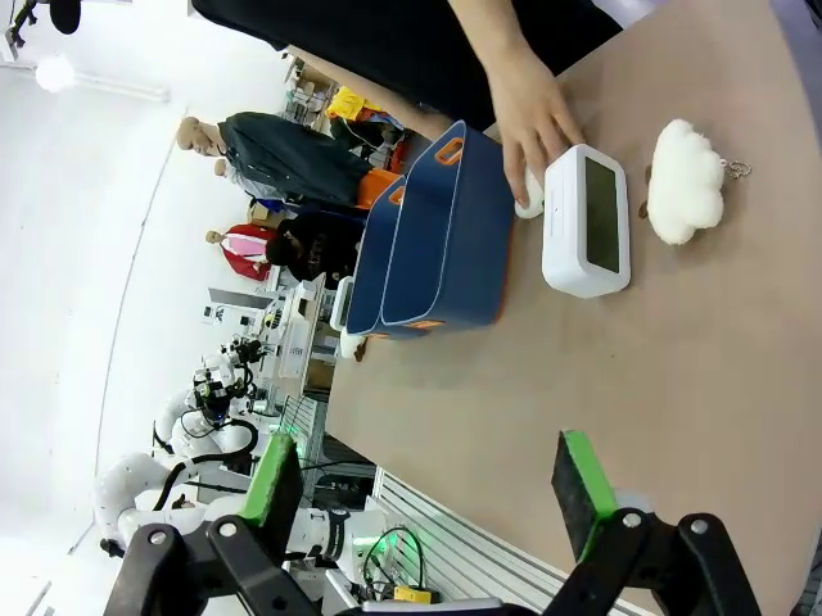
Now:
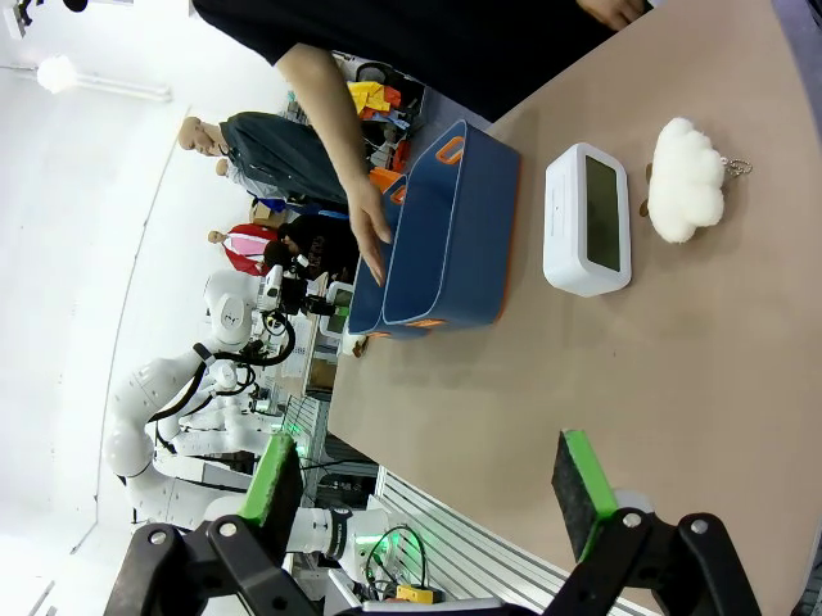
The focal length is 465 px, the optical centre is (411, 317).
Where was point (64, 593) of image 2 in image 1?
[62, 593]
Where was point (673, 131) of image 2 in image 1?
[673, 133]
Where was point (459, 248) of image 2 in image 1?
[457, 249]
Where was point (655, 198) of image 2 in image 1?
[654, 200]
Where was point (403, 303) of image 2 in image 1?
[402, 304]
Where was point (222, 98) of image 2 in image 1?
[219, 98]
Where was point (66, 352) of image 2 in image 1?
[63, 352]
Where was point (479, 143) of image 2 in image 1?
[478, 144]
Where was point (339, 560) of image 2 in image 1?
[337, 561]
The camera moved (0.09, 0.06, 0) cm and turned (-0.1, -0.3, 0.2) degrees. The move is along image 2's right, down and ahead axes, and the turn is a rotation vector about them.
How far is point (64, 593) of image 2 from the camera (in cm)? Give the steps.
Match in image 1: (62, 593)
Lens distortion: too large to triangulate
Estimated depth ≈ 262.7 cm
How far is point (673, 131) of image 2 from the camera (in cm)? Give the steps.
Match in image 1: (673, 133)
Lens distortion: too large to triangulate
Estimated depth ≈ 31.7 cm
